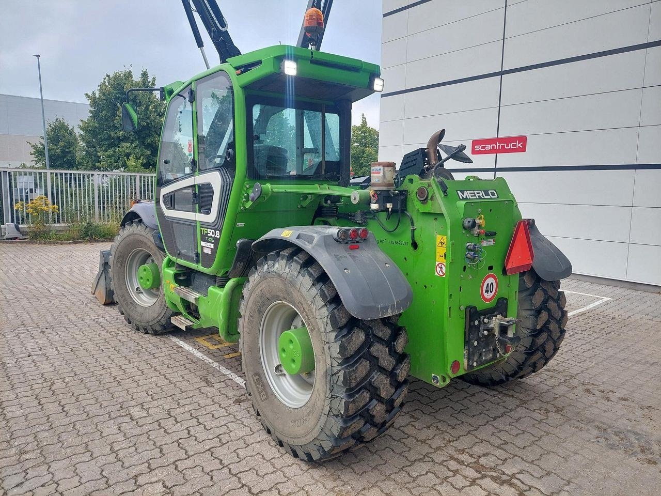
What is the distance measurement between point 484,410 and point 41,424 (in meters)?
3.37

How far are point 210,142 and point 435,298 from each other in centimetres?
239

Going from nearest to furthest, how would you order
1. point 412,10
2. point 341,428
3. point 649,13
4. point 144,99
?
point 341,428 → point 649,13 → point 412,10 → point 144,99

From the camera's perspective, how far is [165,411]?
3.60m

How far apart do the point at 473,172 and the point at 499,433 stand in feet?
29.0

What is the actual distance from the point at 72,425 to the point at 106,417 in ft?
0.74

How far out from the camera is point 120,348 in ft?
16.4

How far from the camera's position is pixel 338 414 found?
2.66 meters

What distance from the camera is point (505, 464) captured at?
2.97 meters

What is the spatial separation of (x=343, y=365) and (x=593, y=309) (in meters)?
5.89

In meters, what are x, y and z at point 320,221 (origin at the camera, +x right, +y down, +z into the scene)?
(-0.09, -0.23, 4.10)

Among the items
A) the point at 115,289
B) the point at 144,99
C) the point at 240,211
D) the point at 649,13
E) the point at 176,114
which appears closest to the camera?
the point at 240,211

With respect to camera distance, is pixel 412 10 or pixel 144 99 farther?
pixel 144 99

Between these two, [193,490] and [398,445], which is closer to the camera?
[193,490]

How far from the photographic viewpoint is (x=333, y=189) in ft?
12.1

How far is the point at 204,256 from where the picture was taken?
4.24m

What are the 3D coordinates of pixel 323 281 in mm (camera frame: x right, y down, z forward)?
(-46, 209, 2848)

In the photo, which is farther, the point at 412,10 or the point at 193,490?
the point at 412,10

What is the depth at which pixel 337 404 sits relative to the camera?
266cm

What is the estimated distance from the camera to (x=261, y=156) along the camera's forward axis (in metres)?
3.80

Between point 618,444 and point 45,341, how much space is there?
5.57m

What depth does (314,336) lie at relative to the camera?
2838 millimetres

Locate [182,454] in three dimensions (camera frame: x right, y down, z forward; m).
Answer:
(-0.97, 1.35, 3.01)
